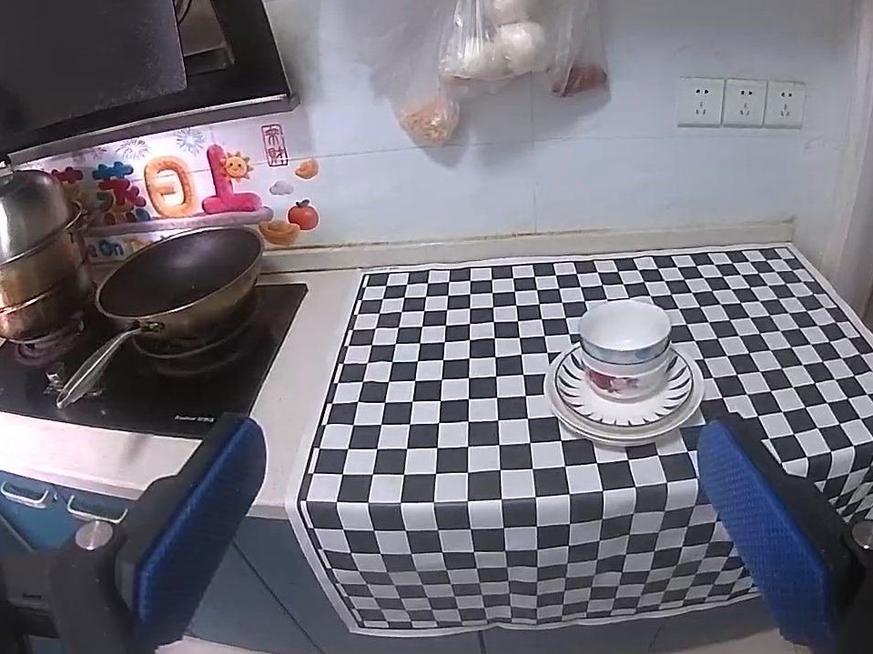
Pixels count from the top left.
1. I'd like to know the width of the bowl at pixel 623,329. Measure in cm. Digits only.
11.4
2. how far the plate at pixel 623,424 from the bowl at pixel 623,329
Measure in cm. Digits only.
11.6
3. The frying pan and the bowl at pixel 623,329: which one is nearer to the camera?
bowl
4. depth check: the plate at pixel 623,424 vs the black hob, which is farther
black hob
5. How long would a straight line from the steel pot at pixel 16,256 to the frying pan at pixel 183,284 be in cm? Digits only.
32.5
